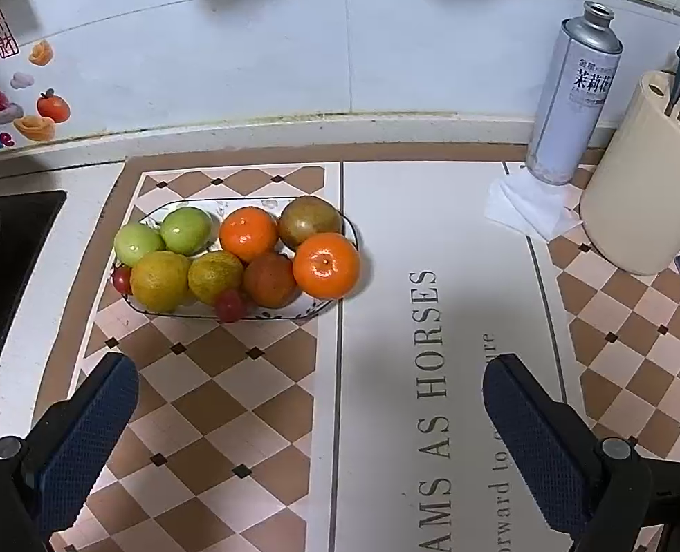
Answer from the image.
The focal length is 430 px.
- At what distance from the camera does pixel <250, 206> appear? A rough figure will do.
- 49 cm.
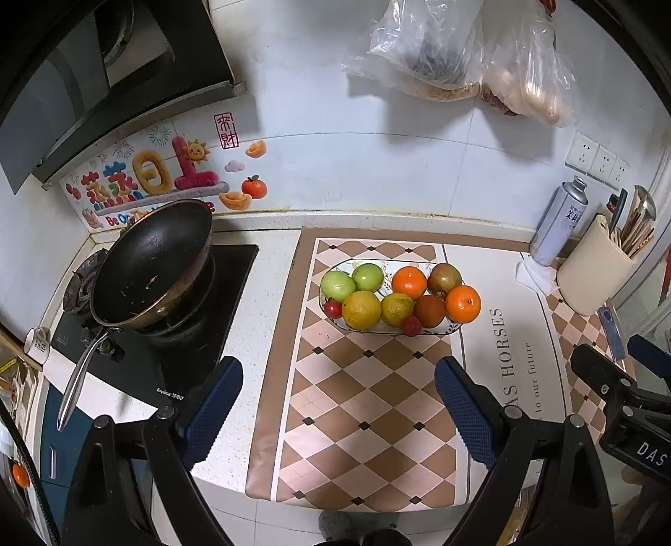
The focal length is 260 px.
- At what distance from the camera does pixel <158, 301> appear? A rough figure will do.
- 30 cm.
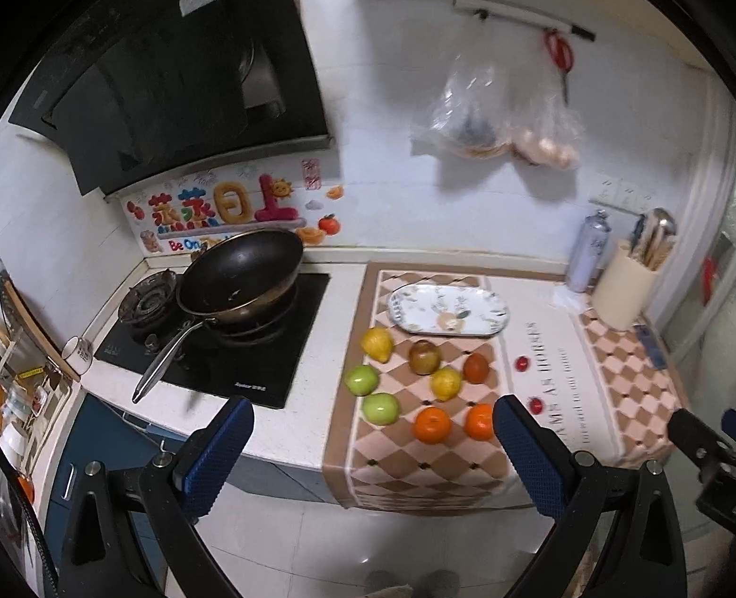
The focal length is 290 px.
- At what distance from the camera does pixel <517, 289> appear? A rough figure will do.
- 70 cm.
